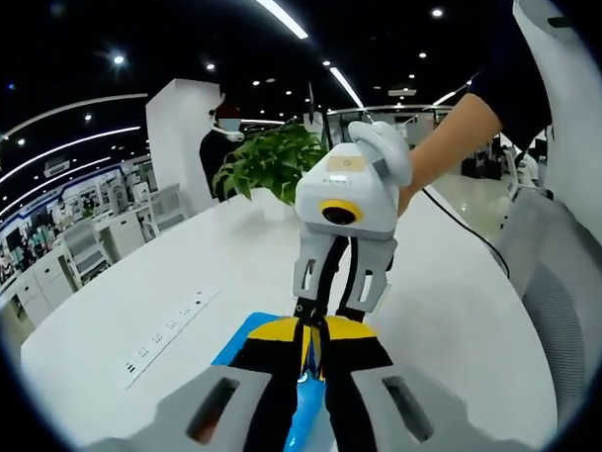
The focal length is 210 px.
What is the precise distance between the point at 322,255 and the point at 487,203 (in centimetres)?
401.9

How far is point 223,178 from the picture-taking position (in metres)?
0.659

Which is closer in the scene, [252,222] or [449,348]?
[449,348]

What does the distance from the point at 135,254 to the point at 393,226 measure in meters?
0.901

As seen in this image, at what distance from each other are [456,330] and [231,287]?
1.315 feet

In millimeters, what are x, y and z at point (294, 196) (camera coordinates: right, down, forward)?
(-22, -92, 644)

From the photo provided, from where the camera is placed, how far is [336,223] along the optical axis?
0.466 feet

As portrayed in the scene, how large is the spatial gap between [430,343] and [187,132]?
132.08 inches

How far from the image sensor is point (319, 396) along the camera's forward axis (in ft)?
0.498

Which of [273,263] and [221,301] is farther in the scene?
[273,263]

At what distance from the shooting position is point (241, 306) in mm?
340

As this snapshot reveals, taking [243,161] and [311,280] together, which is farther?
[243,161]

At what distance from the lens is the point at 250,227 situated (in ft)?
2.334

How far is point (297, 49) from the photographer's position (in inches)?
101.45

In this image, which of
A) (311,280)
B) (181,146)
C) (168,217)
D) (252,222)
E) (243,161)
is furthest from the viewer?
(181,146)

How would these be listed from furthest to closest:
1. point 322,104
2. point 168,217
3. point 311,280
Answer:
point 322,104, point 168,217, point 311,280

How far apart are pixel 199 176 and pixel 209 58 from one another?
1.911 meters

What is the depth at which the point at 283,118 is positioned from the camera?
507.9cm

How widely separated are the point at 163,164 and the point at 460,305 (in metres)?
3.655

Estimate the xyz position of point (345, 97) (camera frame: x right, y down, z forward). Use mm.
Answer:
(1174, -3488, 4822)

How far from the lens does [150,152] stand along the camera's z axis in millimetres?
2774

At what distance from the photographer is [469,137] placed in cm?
16.4

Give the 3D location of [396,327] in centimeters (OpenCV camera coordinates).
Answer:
(13.0, 14.0, 24.1)
